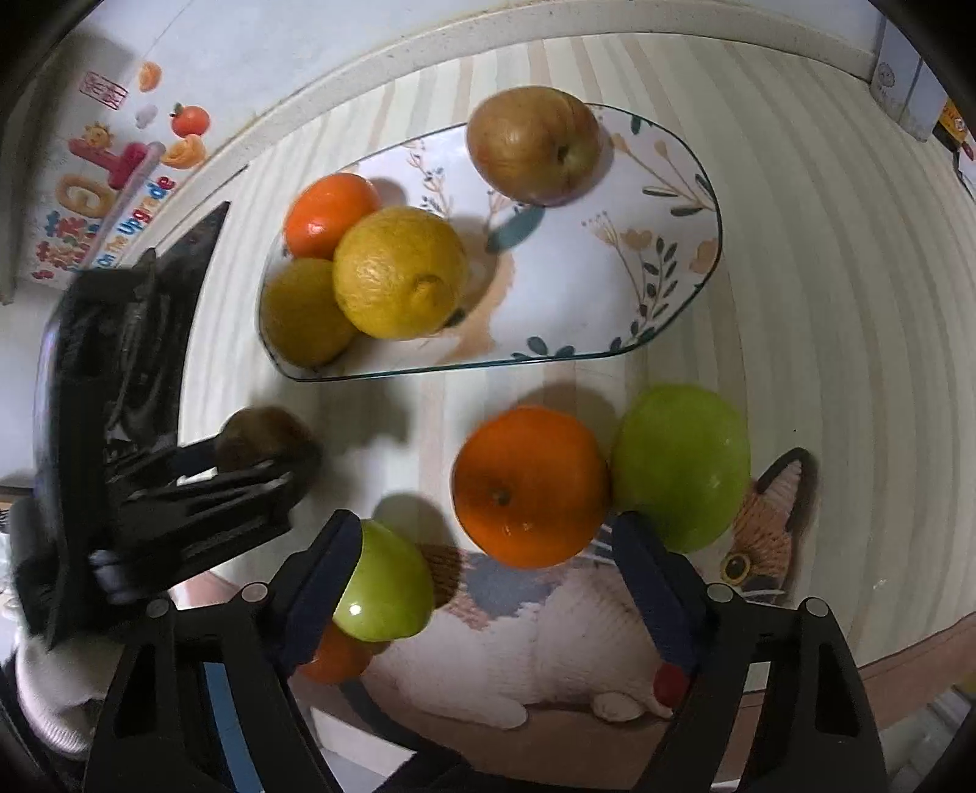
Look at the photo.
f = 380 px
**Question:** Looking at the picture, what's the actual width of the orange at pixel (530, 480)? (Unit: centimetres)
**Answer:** About 5.7 cm.

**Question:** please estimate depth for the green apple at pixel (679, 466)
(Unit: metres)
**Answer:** Close to 0.106 m.

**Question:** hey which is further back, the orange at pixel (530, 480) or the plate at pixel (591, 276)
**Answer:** The plate, it's more distant.

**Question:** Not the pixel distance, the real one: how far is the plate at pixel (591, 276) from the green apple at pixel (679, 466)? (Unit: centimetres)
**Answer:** That's roughly 10.0 cm.

